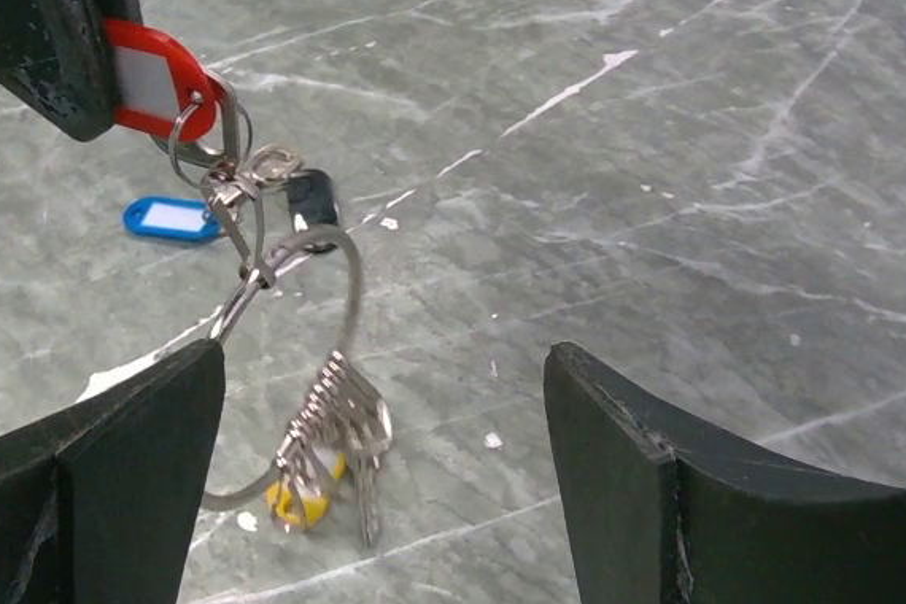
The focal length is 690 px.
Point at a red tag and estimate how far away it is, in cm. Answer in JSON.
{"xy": [162, 75], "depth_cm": 11.9}
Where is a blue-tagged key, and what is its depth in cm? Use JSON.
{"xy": [158, 218], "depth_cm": 32.1}
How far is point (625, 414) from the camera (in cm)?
9.8
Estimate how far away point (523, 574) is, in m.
0.234
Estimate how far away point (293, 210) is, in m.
0.324
